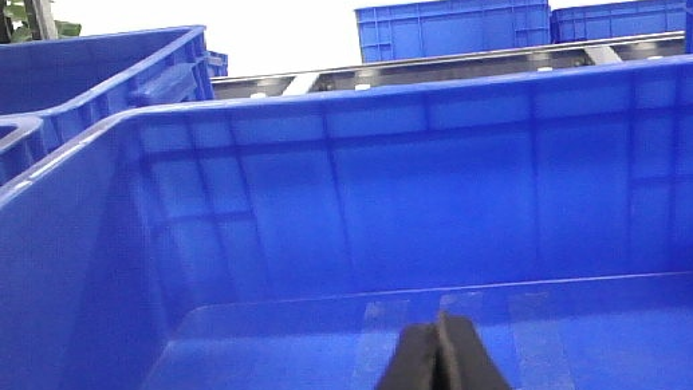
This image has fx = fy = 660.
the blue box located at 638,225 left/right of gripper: Right
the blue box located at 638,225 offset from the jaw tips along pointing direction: 33.2 cm
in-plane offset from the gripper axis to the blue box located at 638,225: Right: 14.6 cm; down: 11.7 cm
